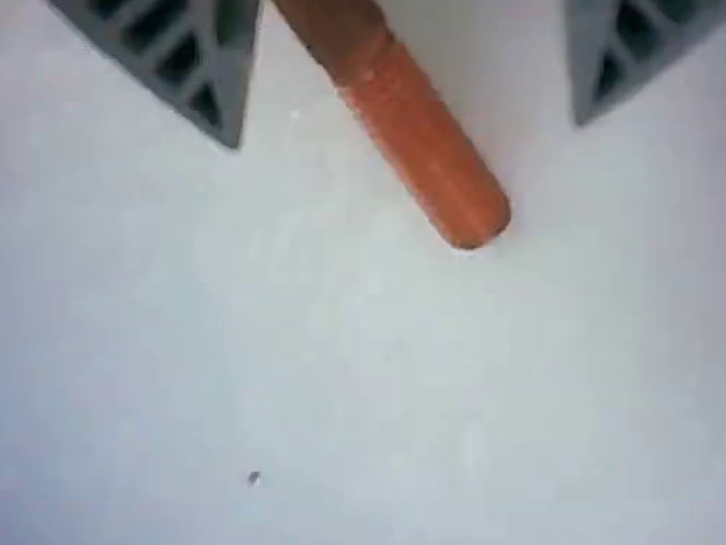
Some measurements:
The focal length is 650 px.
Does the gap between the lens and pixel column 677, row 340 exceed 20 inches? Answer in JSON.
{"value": false}
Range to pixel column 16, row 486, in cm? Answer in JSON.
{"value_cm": 18.0}
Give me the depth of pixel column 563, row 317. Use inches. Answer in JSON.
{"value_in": 7.1}
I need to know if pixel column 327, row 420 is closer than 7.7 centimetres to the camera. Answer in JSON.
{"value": false}
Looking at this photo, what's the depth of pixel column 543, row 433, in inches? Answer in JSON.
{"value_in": 6.7}
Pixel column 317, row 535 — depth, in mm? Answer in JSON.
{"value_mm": 168}
